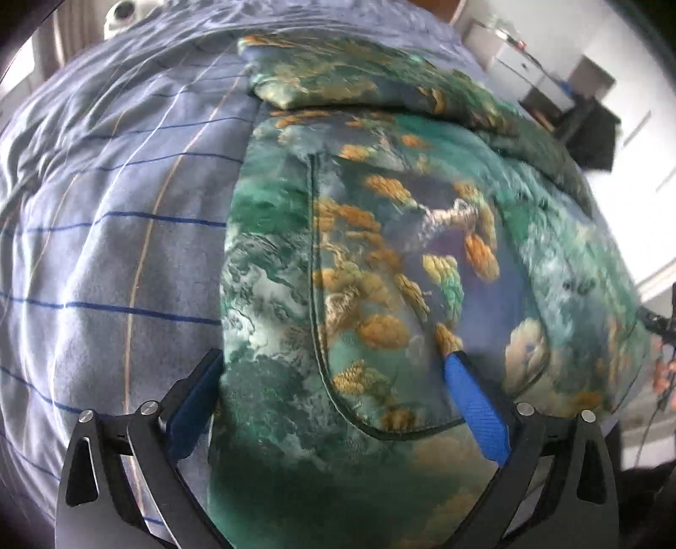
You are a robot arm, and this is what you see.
Operator: How far is it from the large green garment at (380, 262) over to the point at (342, 65)?
Options: 5 inches | 11 inches
Robot: 11 inches
Operator: Can you tell me which is farther away, the point at (441, 294) or the point at (516, 212)?
Options: the point at (516, 212) | the point at (441, 294)
Robot: the point at (516, 212)
Operator: Is the point at (249, 332) or the large green garment at (380, 262) the nearer one?
Options: the point at (249, 332) | the large green garment at (380, 262)
Robot: the point at (249, 332)
Operator: the point at (342, 65) or the point at (519, 188) nearer to camera
Options: the point at (342, 65) | the point at (519, 188)
Robot: the point at (519, 188)
Operator: How far is the point at (280, 252) from where the picture was taken?
Options: 3 inches | 2 inches | 1 inch | 4 inches
Robot: 4 inches
Operator: what is distance of the point at (515, 376) to the camera
Options: 4 inches | 8 inches
Robot: 4 inches
Operator: Please determine how far apart the point at (249, 332) and the point at (441, 294) are.
Options: 3 inches | 2 inches
Robot: 3 inches
